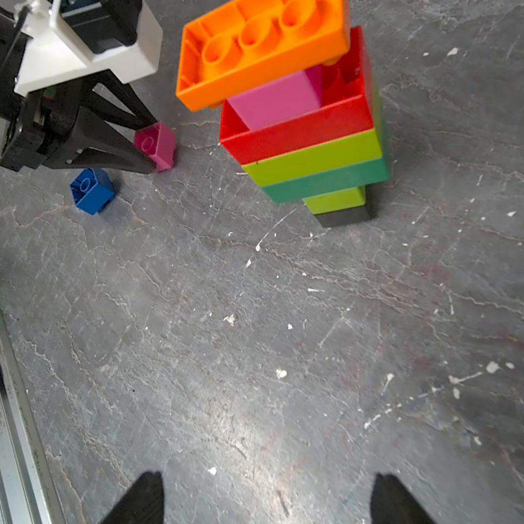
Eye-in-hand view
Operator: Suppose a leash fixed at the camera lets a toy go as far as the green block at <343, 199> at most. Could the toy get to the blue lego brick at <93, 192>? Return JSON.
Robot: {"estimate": "no"}
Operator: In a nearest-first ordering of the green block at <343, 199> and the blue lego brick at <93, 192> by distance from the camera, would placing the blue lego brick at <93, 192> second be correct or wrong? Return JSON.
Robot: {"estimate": "correct"}
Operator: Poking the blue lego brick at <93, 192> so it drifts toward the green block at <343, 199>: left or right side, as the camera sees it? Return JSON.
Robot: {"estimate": "left"}
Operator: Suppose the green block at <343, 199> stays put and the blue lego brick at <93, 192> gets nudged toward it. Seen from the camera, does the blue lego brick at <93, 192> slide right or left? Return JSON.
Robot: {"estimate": "right"}
